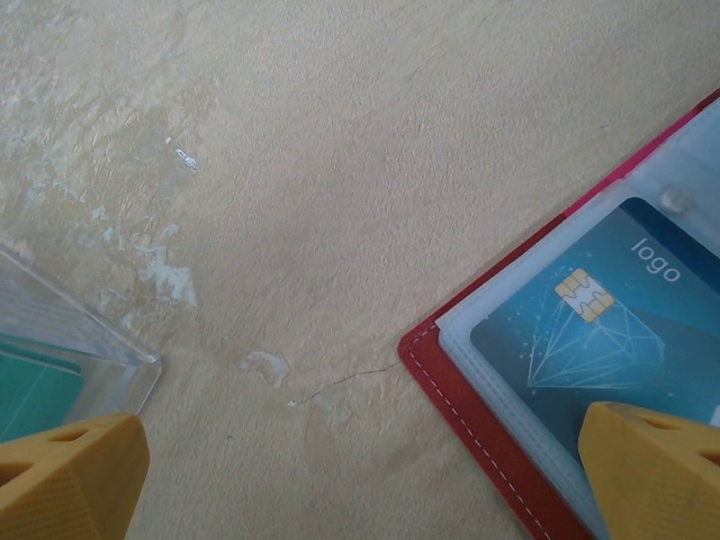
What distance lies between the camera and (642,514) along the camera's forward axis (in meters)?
0.076

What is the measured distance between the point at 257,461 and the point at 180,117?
11.9 centimetres

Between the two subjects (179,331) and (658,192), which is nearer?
(658,192)

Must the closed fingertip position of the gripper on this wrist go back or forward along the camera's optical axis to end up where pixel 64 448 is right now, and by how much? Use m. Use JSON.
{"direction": "back", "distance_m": 0.019}

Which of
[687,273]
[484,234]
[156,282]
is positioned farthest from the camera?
[156,282]

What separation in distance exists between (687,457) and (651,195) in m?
0.068

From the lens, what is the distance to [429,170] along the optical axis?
0.131m

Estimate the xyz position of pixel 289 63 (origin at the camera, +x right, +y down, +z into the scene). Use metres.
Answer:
(-0.023, -0.071, 0.152)

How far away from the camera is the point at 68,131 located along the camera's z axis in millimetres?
168

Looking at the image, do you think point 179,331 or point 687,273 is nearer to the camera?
point 687,273

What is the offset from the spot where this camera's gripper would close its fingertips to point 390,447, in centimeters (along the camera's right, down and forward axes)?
(0.8, 1.3, 2.0)

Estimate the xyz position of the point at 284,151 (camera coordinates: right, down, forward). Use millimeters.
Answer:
(-23, -38, 144)

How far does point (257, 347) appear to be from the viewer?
12.9cm

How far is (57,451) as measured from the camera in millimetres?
74

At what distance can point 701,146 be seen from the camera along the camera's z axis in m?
0.109

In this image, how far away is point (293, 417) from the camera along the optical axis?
0.122 m

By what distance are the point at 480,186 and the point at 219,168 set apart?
8.5 centimetres

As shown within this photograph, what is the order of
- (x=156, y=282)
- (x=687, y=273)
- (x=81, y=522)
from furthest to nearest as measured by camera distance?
(x=156, y=282)
(x=687, y=273)
(x=81, y=522)

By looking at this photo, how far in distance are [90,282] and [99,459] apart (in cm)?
8.7

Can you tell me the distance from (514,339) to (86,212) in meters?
0.149

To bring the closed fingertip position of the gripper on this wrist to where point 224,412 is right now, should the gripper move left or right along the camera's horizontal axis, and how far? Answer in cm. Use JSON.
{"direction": "left", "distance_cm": 3.9}

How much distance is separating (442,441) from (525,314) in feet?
0.127

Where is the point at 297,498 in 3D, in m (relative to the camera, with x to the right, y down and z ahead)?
(-0.015, 0.062, 0.116)

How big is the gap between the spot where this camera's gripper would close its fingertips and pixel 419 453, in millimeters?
28

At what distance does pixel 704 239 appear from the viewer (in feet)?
0.334

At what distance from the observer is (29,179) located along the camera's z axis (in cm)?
16.7

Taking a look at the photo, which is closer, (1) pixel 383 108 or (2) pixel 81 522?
(2) pixel 81 522
